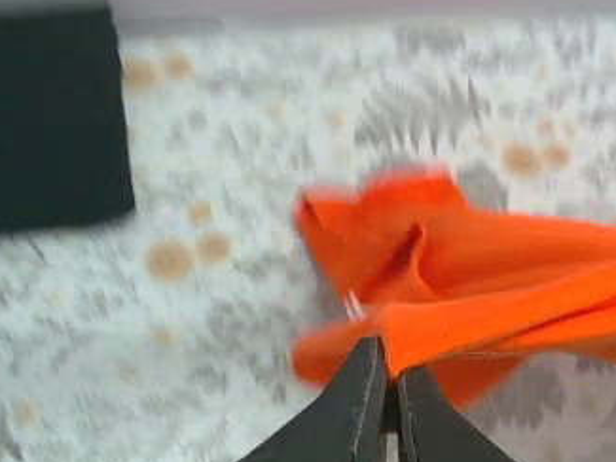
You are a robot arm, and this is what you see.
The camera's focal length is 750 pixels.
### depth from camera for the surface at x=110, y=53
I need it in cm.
The distance between the lens and the surface at x=110, y=53 is 73.3 centimetres.

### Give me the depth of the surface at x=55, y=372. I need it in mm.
The surface at x=55, y=372 is at a depth of 601 millimetres.

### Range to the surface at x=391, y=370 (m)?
In camera coordinates, the surface at x=391, y=370 has a depth of 0.123 metres.

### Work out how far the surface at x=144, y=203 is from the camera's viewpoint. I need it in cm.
The camera is separated from the surface at x=144, y=203 by 67.9 centimetres.

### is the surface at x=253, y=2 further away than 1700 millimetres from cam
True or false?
false

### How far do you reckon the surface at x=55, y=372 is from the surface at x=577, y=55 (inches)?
The distance separating the surface at x=55, y=372 and the surface at x=577, y=55 is roughly 24.6 inches.

